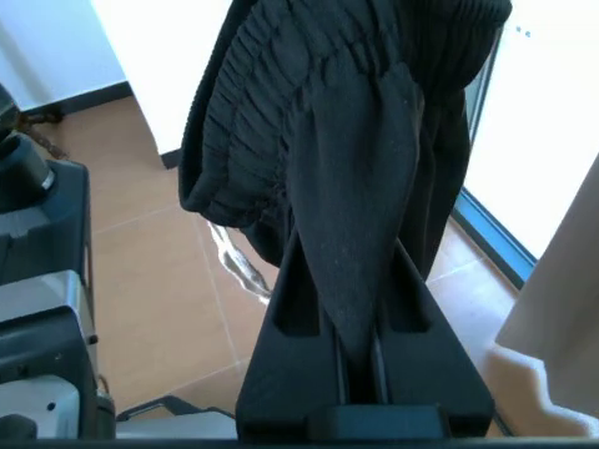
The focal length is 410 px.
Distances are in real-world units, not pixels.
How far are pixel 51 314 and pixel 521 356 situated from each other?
4.145 feet

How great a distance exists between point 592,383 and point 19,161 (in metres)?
1.276

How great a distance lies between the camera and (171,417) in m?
0.965

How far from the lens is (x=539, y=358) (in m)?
1.155

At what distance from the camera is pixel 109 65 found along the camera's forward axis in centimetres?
236.9

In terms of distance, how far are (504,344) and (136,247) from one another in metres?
1.392

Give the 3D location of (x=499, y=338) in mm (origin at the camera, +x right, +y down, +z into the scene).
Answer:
(622, 355, 1221)

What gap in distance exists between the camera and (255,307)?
55.62 inches

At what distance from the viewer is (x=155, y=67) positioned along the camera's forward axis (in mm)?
1686

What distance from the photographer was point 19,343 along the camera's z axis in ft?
1.357

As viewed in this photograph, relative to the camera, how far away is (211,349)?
1.315m

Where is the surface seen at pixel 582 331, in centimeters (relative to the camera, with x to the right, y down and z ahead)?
(69.2, 26.1, 95.4)

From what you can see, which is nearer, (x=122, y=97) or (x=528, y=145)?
(x=528, y=145)

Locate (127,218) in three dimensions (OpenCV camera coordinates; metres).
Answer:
(-0.746, -0.023, 1.751)

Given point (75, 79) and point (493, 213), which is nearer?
point (493, 213)

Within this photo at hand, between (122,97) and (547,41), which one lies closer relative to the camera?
(547,41)

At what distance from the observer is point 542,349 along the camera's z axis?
111.5 cm

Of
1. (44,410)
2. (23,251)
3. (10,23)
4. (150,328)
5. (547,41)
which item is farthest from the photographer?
(10,23)

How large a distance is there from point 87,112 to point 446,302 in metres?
2.228

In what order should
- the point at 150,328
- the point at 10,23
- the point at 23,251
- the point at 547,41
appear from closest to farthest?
the point at 23,251 < the point at 547,41 < the point at 150,328 < the point at 10,23

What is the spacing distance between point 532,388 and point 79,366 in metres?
1.214

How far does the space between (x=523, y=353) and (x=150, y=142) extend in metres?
1.922

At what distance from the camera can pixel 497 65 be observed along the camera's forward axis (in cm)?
119.5
